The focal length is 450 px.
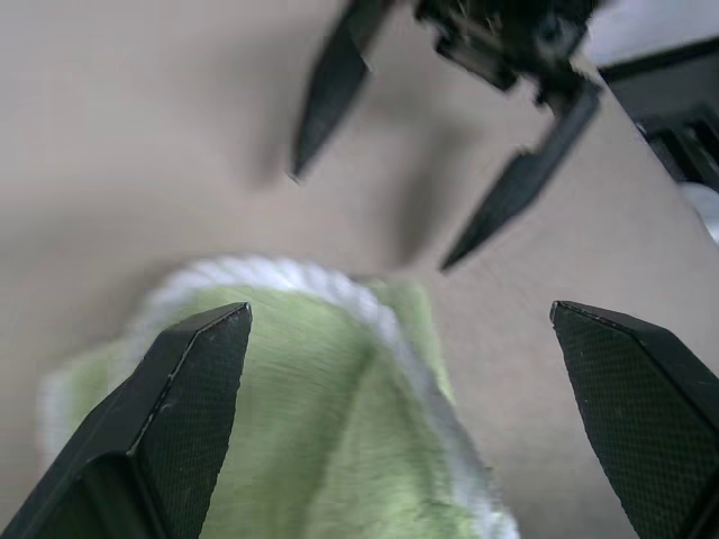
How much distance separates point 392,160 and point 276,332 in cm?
8.7

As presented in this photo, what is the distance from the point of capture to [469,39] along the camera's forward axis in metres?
0.16

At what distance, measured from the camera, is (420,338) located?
161 millimetres

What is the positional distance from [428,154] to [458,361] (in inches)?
3.47

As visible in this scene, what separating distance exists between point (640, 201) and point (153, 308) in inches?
8.04

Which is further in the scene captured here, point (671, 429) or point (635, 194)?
point (635, 194)

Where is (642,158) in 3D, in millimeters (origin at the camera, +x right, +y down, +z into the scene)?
(129, -51, 200)

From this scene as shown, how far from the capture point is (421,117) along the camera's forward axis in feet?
0.64

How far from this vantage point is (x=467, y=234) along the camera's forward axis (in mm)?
153

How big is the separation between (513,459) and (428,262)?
0.08 metres

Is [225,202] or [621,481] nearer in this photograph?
[621,481]

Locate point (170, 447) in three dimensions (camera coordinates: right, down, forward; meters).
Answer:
(-0.027, 0.026, 0.064)

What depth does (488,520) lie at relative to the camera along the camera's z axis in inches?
5.47

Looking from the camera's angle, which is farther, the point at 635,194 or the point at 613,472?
the point at 635,194

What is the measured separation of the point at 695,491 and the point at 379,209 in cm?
13.6

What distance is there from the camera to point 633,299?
0.18 meters

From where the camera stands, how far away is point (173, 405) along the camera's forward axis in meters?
0.07

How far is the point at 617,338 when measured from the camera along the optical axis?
0.08m

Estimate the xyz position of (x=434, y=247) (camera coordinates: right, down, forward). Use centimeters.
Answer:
(2.9, -0.9, 17.6)

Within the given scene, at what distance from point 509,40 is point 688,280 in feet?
0.40

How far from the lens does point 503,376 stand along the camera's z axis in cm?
16.0
